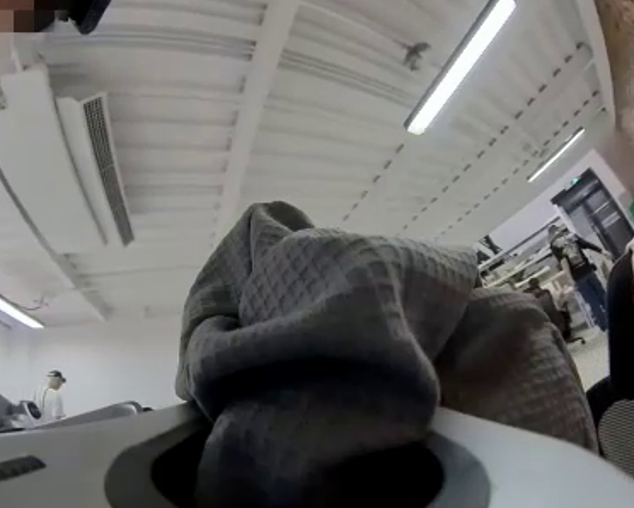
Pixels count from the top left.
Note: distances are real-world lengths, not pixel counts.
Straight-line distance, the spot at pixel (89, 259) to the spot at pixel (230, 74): 8.3ft.
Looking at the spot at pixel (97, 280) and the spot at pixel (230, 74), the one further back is the spot at pixel (97, 280).
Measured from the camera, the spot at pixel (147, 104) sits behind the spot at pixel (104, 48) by 1.4ft.
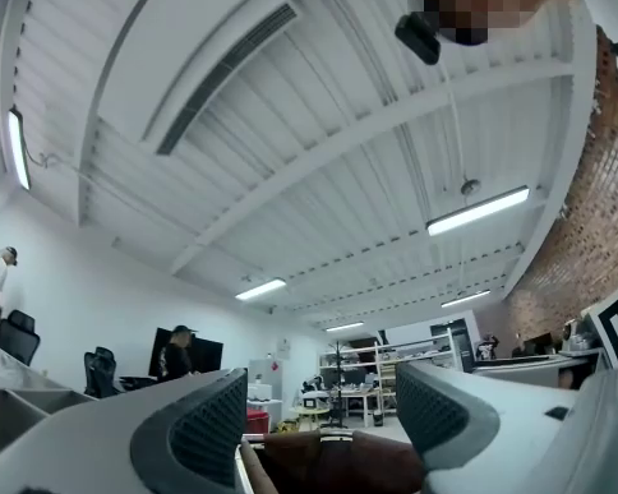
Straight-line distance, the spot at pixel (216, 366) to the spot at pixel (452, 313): 18.6ft.
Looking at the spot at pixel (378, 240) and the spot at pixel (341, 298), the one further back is the spot at pixel (341, 298).
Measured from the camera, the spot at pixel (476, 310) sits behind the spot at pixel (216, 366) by 2.2ft.
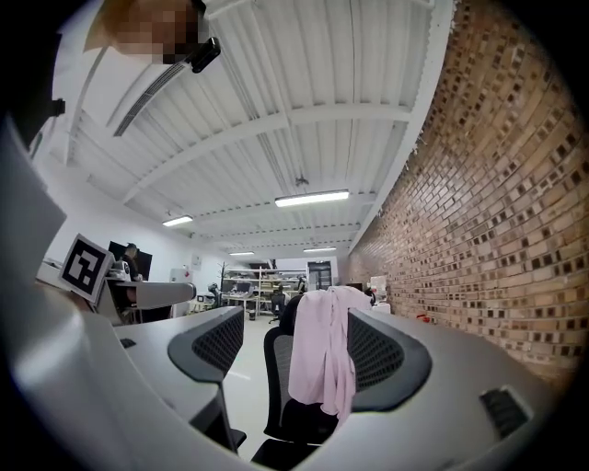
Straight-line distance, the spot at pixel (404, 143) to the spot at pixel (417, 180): 1.7ft.
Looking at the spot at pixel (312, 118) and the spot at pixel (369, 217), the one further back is the spot at pixel (369, 217).
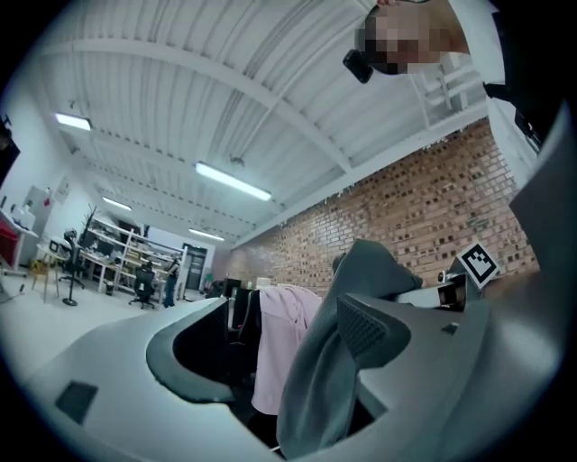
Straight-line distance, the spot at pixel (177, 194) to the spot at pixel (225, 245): 8.2ft.
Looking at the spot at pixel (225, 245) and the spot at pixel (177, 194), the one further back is the spot at pixel (225, 245).
